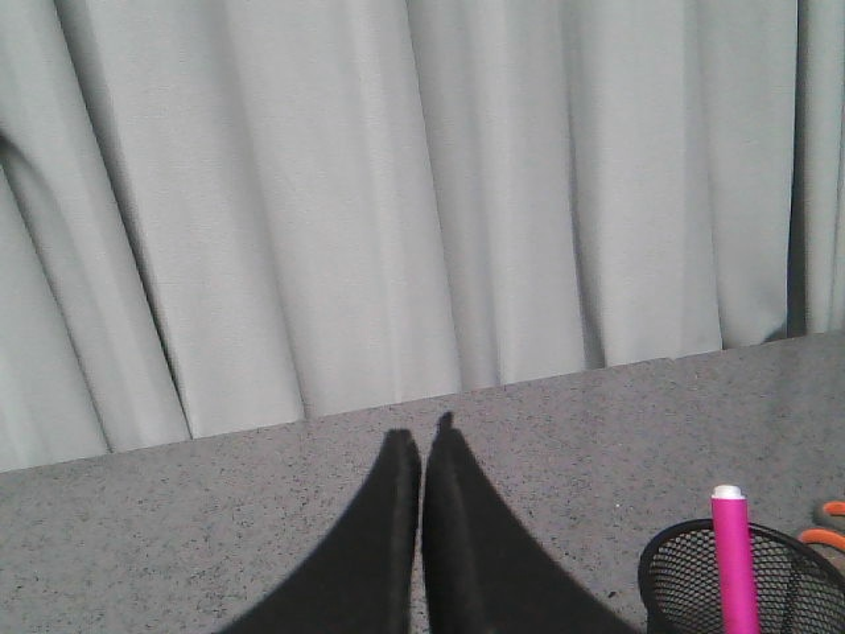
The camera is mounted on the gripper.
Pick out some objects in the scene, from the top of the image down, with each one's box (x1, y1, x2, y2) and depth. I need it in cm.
- white curtain: [0, 0, 845, 469], 54.6 cm
- pink marker: [712, 485, 760, 634], 30.5 cm
- black mesh pen holder: [638, 519, 845, 634], 30.2 cm

